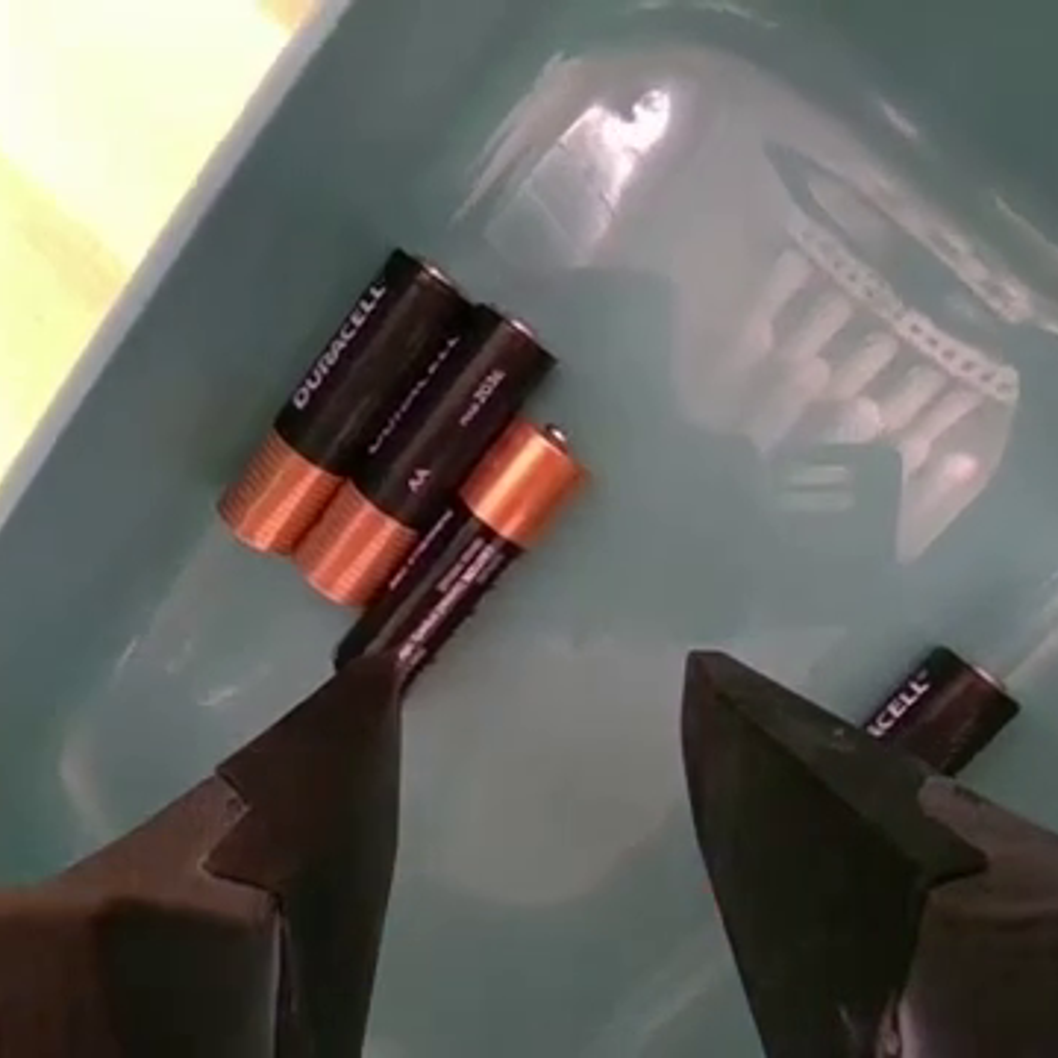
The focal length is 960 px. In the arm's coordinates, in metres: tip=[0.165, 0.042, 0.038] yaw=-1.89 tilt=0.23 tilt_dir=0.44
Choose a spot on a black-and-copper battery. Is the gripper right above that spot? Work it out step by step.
Black-and-copper battery: pixel (404, 321)
Spot straight below the gripper: (554, 601)
Gap right in the picture ≈ -0.023 m
Gap up in the picture ≈ 0.043 m
Picture right, in the arm's axes = (cos(yaw), sin(yaw)) = (cos(-1.89), sin(-1.89)) = (-0.314, -0.949)
Picture up, in the arm's axes = (-sin(yaw), cos(yaw)) = (0.949, -0.314)
Move = gap right × picture right + gap up × picture up = -0.023 × (-0.314, -0.949) + 0.043 × (0.949, -0.314) = (0.048, 0.008) m
New position = tip + move = (0.165, 0.042) + (0.048, 0.008) = (0.213, 0.050) m
Distance to move = √(0.048² + 0.008²) = 0.049 m
Lined up (within 0.02 m)? 0.049 ≥ 0.02, so no
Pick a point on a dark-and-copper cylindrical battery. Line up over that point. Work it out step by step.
Dark-and-copper cylindrical battery: pixel (527, 480)
Spot straight below the gripper: (554, 601)
Gap right in the picture ≈ -0.004 m
Gap up in the picture ≈ 0.021 m
Picture right, in the arm's axes = (cos(yaw), sin(yaw)) = (cos(-1.89), sin(-1.89)) = (-0.314, -0.949)
Picture up, in the arm's axes = (-sin(yaw), cos(yaw)) = (0.949, -0.314)
Move = gap right × picture right + gap up × picture up = -0.004 × (-0.314, -0.949) + 0.021 × (0.949, -0.314) = (0.021, -0.003) m
New position = tip + move = (0.165, 0.042) + (0.021, -0.003) = (0.186, 0.039) m
Distance to move = √(0.021² + (-0.003)²) = 0.021 m
Lined up to begin with (within 0.02 m)? 0.021 ≥ 0.02, so no
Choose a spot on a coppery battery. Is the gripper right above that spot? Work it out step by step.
Coppery battery: pixel (944, 715)
Spot straight below the gripper: (554, 601)
Gap right in the picture ≈ 0.058 m
Gap up in the picture ≈ -0.012 m
Picture right, in the arm's axes = (cos(yaw), sin(yaw)) = (cos(-1.89), sin(-1.89)) = (-0.314, -0.949)
Picture up, in the arm's axes = (-sin(yaw), cos(yaw)) = (0.949, -0.314)
Move = gap right × picture right + gap up × picture up = 0.058 × (-0.314, -0.949) + (-0.012) × (0.949, -0.314) = (-0.030, -0.051) m
New position = tip + move = (0.165, 0.042) + (-0.030, -0.051) = (0.135, -0.009) m
Distance to move = √((-0.030)² + (-0.051)²) = 0.059 m
Lined up (within 0.02 m)? 0.059 ≥ 0.02, so no
